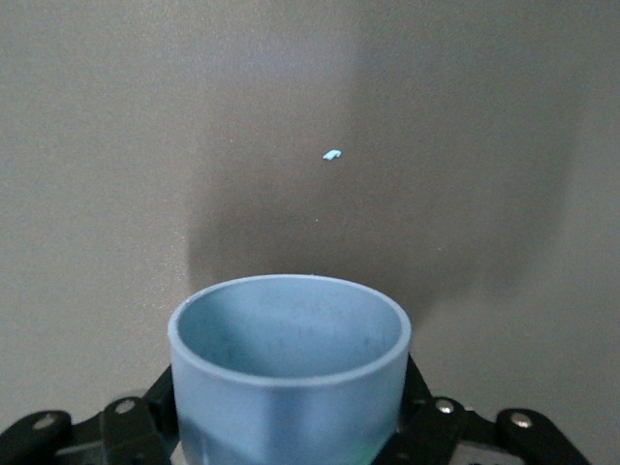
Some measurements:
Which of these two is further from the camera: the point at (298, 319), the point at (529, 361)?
point at (529, 361)
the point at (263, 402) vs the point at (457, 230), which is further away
point at (457, 230)
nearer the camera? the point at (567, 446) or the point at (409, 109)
point at (567, 446)
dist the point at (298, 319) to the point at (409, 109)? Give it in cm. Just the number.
9
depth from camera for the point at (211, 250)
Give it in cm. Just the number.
16
